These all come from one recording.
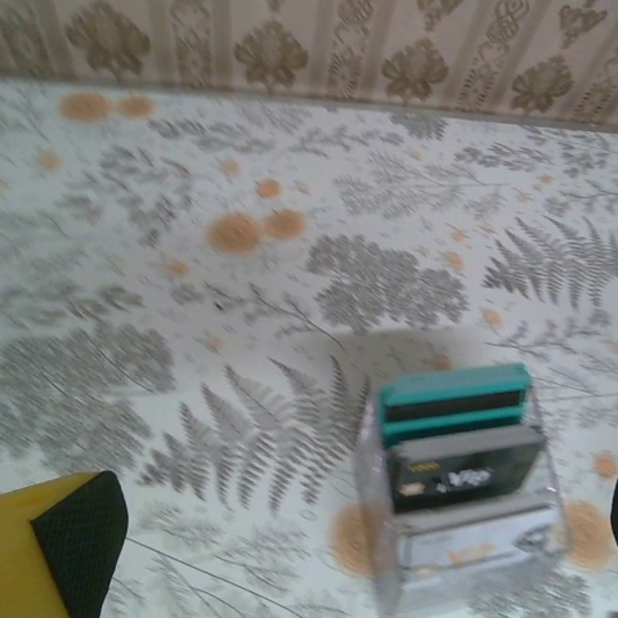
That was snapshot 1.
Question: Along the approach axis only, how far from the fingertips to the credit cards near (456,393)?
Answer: Roughly 6.5 inches.

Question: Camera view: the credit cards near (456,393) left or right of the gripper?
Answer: Right.

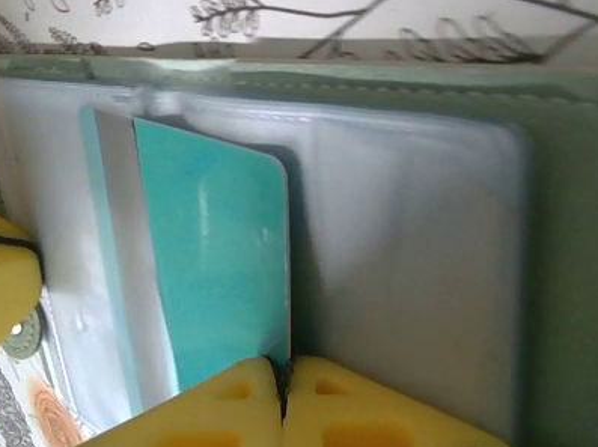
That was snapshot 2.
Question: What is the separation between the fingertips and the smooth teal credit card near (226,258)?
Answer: Roughly 0.9 inches.

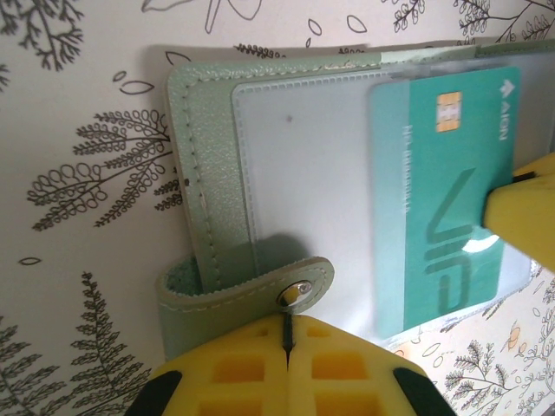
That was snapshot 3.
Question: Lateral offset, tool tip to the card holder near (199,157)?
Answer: 0.7 inches left.

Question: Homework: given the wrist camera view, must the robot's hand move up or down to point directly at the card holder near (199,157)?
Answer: Up.

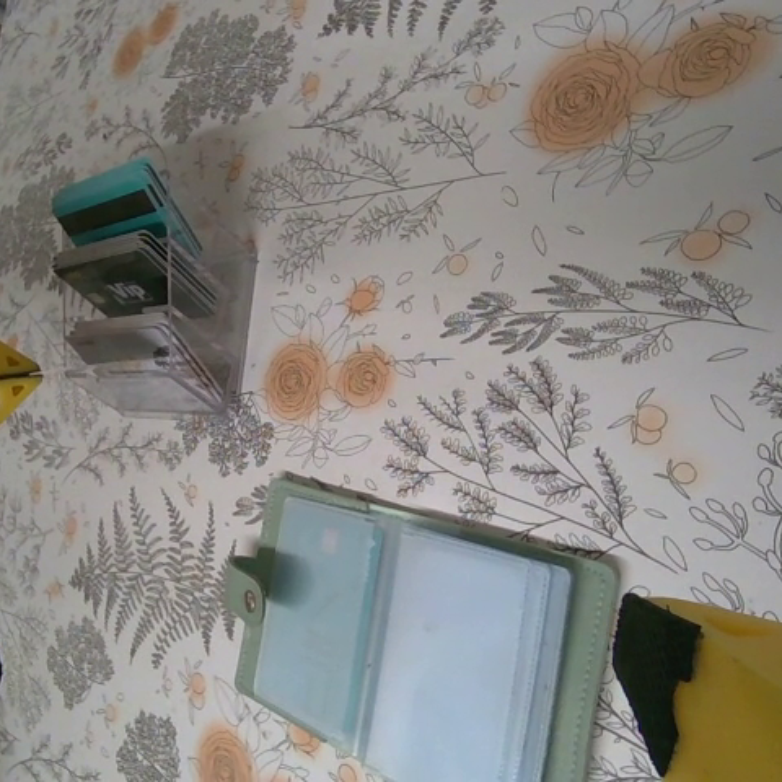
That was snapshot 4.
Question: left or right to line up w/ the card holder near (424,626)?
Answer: Right.

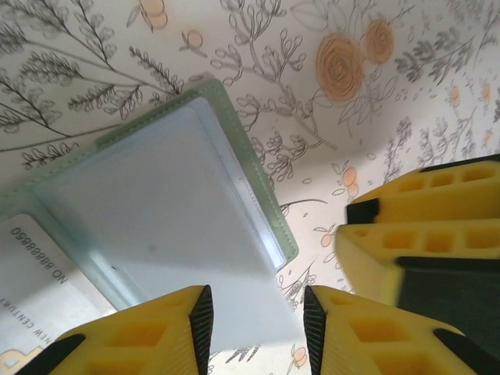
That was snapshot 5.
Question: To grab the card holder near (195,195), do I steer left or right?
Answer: Left.

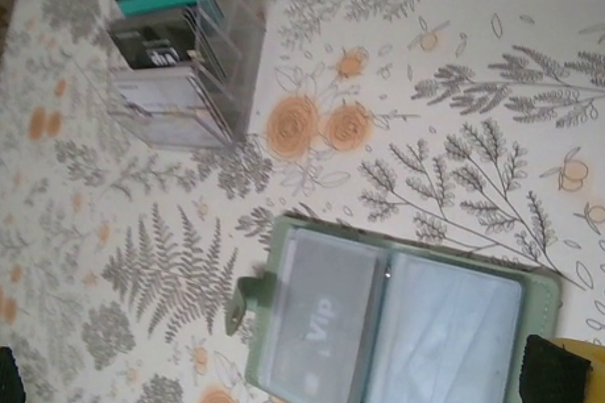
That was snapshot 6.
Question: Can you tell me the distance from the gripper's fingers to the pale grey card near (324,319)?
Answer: Roughly 7.6 inches.

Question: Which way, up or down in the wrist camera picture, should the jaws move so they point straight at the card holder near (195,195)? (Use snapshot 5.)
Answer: Up.

